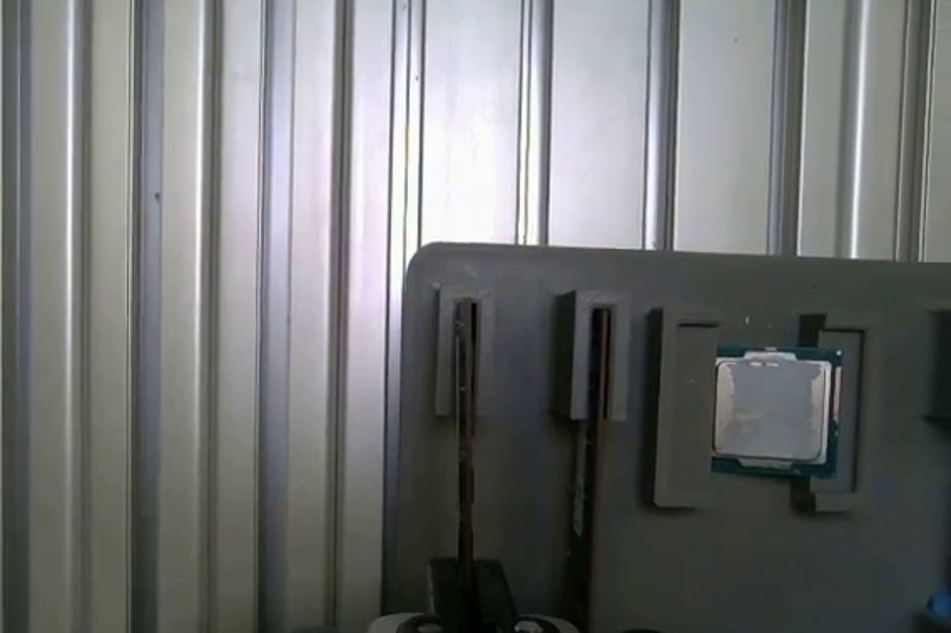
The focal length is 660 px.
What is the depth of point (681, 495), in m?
0.188
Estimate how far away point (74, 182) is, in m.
0.200
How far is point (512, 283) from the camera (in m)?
0.195
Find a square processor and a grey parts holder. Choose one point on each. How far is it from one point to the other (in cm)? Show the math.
Square processor: pixel (778, 393), depth ≈ 18.8 cm
Grey parts holder: pixel (804, 578), depth ≈ 20.0 cm
Difference in the image plane ≈ 5.9 cm
Depth difference = 20.0 − 18.8 = 1.2 cm
Total distance = √(difference in the image plane² + depth difference²) = √(5.9² + 1.2²) = 6.0 cm
